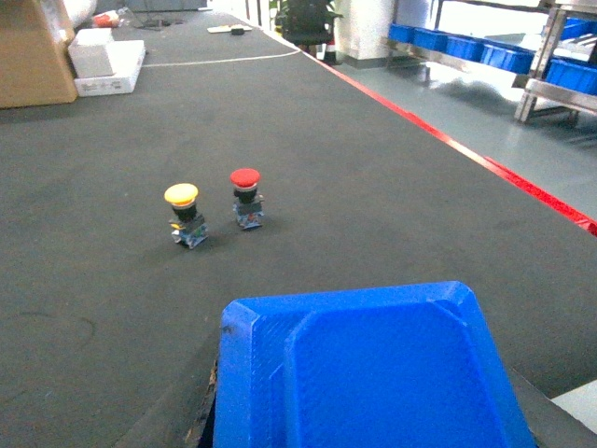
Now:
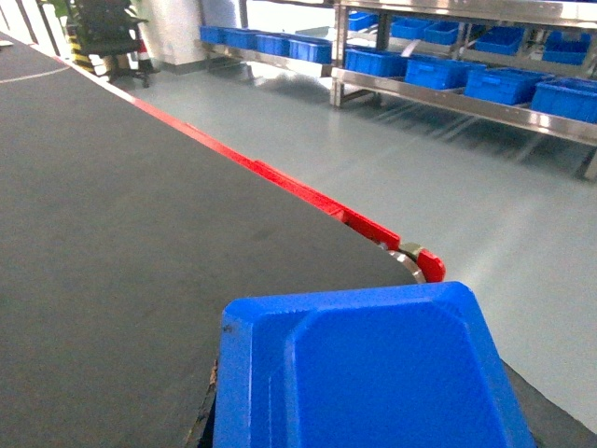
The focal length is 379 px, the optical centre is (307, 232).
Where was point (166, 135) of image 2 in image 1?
[393, 120]
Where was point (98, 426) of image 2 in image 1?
hidden
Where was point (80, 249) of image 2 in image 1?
[340, 201]
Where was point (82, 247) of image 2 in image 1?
[341, 200]
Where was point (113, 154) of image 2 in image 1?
[349, 129]
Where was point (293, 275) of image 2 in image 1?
[542, 269]
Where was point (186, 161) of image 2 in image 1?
[416, 146]
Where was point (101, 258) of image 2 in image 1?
[358, 211]
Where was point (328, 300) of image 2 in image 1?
on the gripper
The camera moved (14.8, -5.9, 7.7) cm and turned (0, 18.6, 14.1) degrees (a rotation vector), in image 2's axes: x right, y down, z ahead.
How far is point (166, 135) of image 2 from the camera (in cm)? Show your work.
In image 1: (393, 120)
Lens distortion: small
With the camera's turn undone = (393, 120) rotated by (0, -18.6, -14.1) degrees = (240, 119)
Parallax in x = 240 - 166 = 74 px
Pixels from centre = 240 - 307 = -67 px
Depth = (focal length · move right - pixels from centre · move ahead) / parallax = (379 · 14.8 - (-67) · 7.7) / 74 = (5609.2 - (-515.9)) / 74 = 6125.1 / 74 = 82.8 cm
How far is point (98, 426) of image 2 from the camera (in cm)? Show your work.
In image 1: hidden, so can't triangulate
Estimated depth ≈ 30.5 cm
